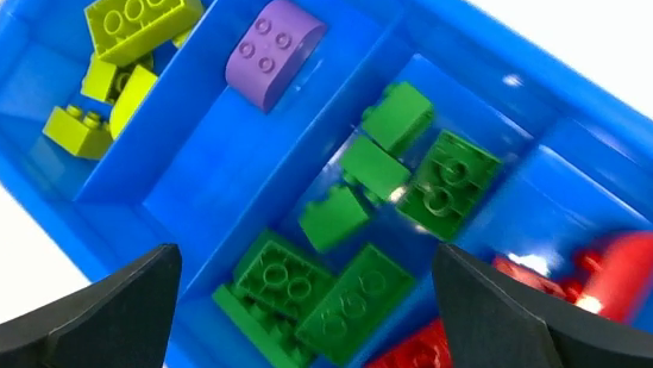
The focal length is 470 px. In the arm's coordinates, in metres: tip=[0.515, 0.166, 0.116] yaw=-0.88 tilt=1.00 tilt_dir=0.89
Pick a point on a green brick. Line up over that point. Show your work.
Green brick: at (372, 284)
Where the gripper would land: (360, 250)
Gap right in the image ≈ 0.005 m
Gap up in the image ≈ -0.017 m
Image right, in the arm's axes = (cos(yaw), sin(yaw)) = (cos(-0.88), sin(-0.88)) = (0.637, -0.771)
Image up, in the arm's axes = (-sin(yaw), cos(yaw)) = (0.771, 0.637)
Move = gap right * image right + gap up * image up = 0.005 * (0.637, -0.771) + (-0.017) * (0.771, 0.637) = (-0.010, -0.015) m
Target = tip + move = (0.515, 0.166) + (-0.010, -0.015) = (0.505, 0.151) m
Length of the move = sqrt((-0.010)^2 + (-0.015)^2) = 0.018 m
Lined up to begin with (within 0.02 m)? 0.018 < 0.02, so yes
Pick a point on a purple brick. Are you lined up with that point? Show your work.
Purple brick: at (283, 36)
Where the gripper would land: (360, 250)
Gap right in the image ≈ -0.040 m
Gap up in the image ≈ 0.117 m
Image right, in the arm's axes = (cos(yaw), sin(yaw)) = (cos(-0.88), sin(-0.88)) = (0.637, -0.771)
Image up, in the arm's axes = (-sin(yaw), cos(yaw)) = (0.771, 0.637)
Move = gap right * image right + gap up * image up = -0.040 * (0.637, -0.771) + 0.117 * (0.771, 0.637) = (0.065, 0.105) m
Target = tip + move = (0.515, 0.166) + (0.065, 0.105) = (0.580, 0.271) m
Length of the move = sqrt(0.065^2 + 0.105^2) = 0.123 m
Lined up (within 0.02 m)? 0.123 >= 0.02, so no
